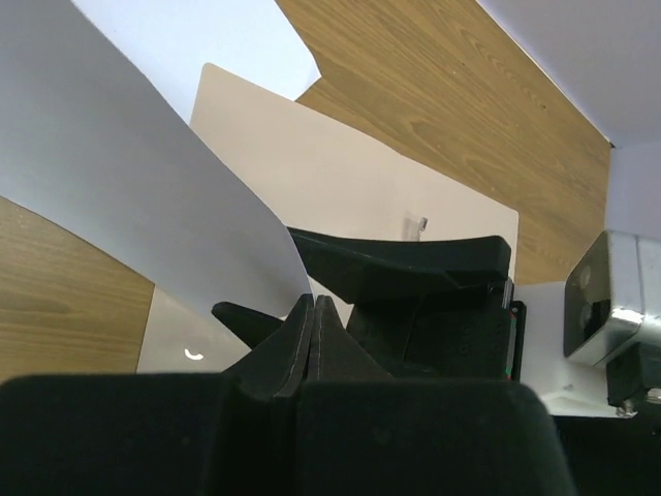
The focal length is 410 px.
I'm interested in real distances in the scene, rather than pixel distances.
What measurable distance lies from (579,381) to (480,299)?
0.050m

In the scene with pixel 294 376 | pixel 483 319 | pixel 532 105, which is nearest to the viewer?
pixel 294 376

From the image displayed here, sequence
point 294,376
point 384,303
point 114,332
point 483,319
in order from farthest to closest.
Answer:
point 114,332, point 384,303, point 483,319, point 294,376

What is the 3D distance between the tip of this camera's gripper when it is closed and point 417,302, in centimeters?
7.8

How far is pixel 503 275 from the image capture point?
176 mm

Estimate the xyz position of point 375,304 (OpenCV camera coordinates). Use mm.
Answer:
(24, 29, 229)

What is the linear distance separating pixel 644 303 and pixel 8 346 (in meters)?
0.341

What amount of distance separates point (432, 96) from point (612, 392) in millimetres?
440

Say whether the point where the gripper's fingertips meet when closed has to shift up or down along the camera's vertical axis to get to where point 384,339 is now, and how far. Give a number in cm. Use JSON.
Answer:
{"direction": "down", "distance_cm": 2.6}

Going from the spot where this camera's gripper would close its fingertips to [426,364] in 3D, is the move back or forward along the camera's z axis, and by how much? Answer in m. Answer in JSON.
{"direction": "forward", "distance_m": 0.032}

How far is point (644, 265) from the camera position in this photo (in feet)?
0.440

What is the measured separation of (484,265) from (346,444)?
0.162m

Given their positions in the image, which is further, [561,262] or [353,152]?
[561,262]

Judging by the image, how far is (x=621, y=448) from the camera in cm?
17.3

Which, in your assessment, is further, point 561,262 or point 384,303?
point 561,262

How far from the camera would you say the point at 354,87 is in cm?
43.6

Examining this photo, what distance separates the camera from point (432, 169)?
50.4 cm

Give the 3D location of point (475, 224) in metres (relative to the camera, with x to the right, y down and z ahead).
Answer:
(0.195, -0.039, 0.551)

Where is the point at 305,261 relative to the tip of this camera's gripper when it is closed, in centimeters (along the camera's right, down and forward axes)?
(-0.9, -1.4, 6.7)

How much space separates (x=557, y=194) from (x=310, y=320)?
0.706 meters

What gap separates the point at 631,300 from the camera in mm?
128

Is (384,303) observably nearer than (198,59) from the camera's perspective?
Yes

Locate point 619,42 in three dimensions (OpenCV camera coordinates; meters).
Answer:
(0.432, -0.318, 0.605)

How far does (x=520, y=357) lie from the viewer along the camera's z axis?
170mm

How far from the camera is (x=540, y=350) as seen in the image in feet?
0.543

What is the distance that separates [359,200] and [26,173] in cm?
29.0

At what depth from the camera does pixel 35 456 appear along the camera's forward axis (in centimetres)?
3.0
